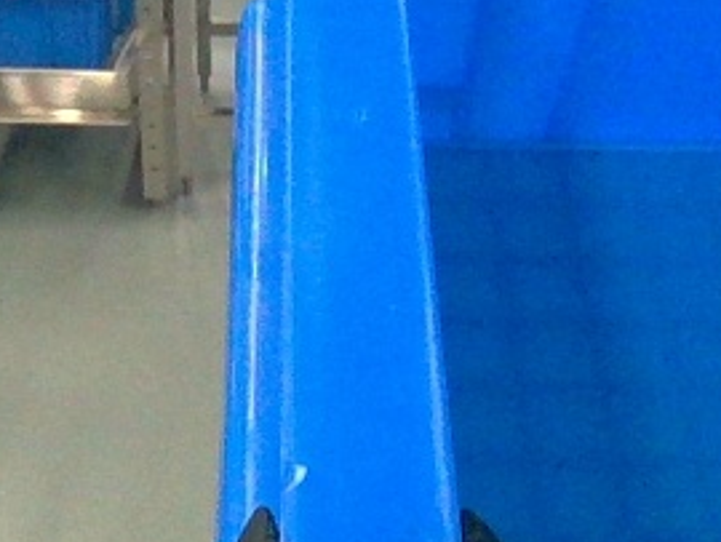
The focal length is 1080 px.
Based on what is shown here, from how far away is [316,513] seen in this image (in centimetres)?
9.1

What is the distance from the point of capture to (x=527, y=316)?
301 millimetres

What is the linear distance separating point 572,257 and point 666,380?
0.043m

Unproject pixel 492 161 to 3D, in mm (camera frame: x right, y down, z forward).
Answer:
(38, -32, 326)

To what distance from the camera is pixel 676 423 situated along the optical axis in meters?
0.287

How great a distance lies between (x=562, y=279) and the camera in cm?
30.9

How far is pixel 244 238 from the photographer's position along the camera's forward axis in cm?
15.4

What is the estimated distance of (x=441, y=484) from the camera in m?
0.094

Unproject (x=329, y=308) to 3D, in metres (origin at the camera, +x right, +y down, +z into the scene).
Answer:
(-0.003, 0.004, 0.106)

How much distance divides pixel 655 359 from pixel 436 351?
0.206 m

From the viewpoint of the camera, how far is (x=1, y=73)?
1.836m

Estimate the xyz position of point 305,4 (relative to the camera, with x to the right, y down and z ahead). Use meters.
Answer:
(-0.007, -0.033, 0.137)

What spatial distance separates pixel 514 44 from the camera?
1.012 ft

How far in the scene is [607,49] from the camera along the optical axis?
0.312m

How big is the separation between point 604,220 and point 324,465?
0.238 m

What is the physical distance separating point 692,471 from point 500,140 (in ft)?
0.361
